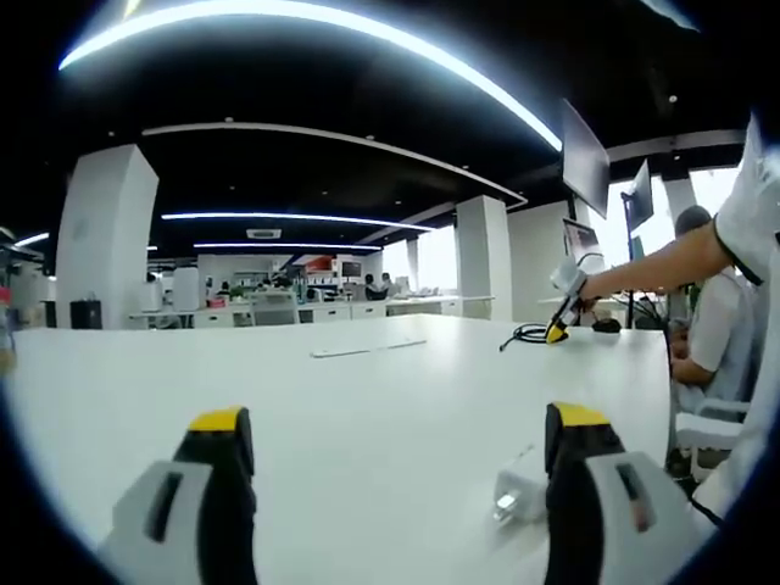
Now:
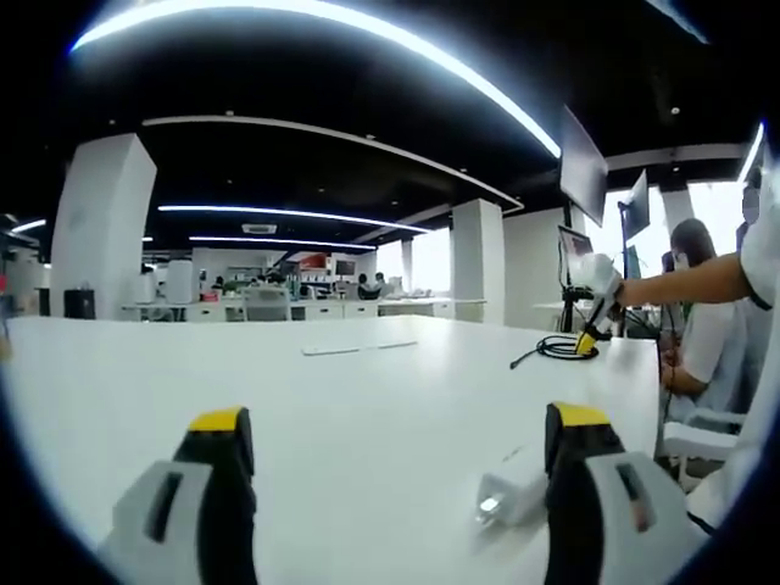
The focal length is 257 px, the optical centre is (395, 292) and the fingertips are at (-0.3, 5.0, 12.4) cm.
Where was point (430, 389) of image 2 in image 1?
[439, 389]
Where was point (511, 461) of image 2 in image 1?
[526, 457]
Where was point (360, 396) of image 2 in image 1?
[370, 397]
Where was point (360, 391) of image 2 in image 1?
[370, 392]
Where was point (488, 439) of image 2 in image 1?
[500, 436]
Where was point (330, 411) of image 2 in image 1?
[341, 412]
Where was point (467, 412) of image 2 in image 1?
[478, 410]
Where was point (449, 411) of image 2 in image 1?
[460, 409]
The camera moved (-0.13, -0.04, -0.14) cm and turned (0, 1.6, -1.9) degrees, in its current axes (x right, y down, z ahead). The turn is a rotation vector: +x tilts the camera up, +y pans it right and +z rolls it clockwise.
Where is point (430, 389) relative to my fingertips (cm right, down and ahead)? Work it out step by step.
In image 1: (439, 389)
Lens distortion: small
Without the rotation = (439, 389) rotated by (0, -1.6, 1.9) degrees = (428, 390)
Disparity in x = 428 - 430 = -2 px, too small to triangulate
Depth by eye ≈ 34.6 cm
Right of the camera ≈ 5.1 cm
Down from the camera ≈ 13.9 cm
From the fingertips = (right, down, depth) - fingertips = (5.1, 13.9, 34.6) - (-0.3, 5.0, 12.4) = (5.4, 8.9, 22.2) cm
Is that point where the fingertips would close? no
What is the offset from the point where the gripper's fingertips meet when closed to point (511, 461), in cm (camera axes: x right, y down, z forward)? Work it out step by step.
In image 1: (526, 457)
Lens distortion: too large to triangulate
Depth by eye ≈ 12.3 cm
Right of the camera ≈ 7.3 cm
Down from the camera ≈ 10.6 cm
From the fingertips = (right, down, depth) - fingertips = (7.3, 10.6, 12.3) - (-0.3, 5.0, 12.4) = (7.6, 5.6, -0.1) cm
Is that point where the fingertips would close? no
